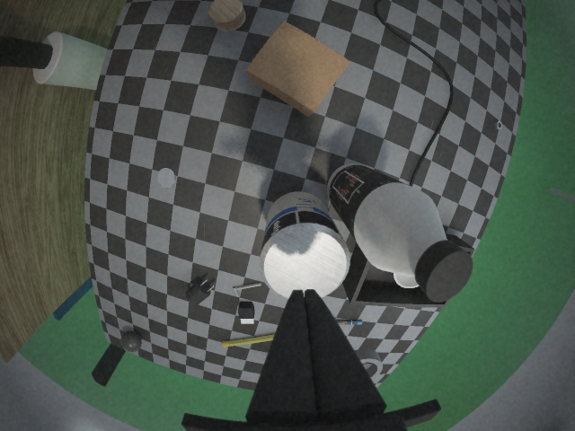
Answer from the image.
1. In this image, is the plug at pixel [246, 312] less than 0.4m from the tips of the fingers? Answer yes or no.
yes
2. In this image, is the bottle less than 0.1m from the tips of the fingers? Answer yes or no.
yes
3. In this image, is the coin less than 0.4m from the tips of the fingers? Answer yes or no.
yes
